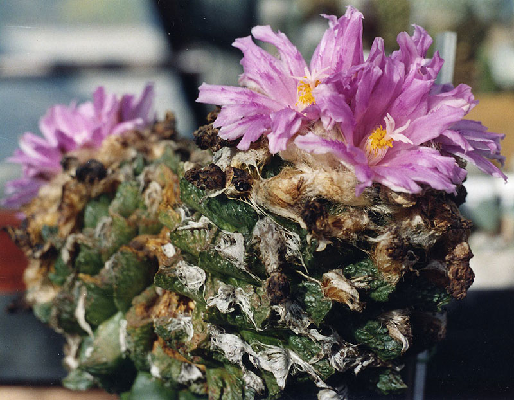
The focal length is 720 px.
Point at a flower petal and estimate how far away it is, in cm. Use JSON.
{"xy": [265, 72], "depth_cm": 10.0}
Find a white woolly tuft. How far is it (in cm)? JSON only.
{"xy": [82, 312], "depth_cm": 13.1}
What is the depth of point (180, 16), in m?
0.15
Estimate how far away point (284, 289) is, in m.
0.10
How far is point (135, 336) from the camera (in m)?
0.12
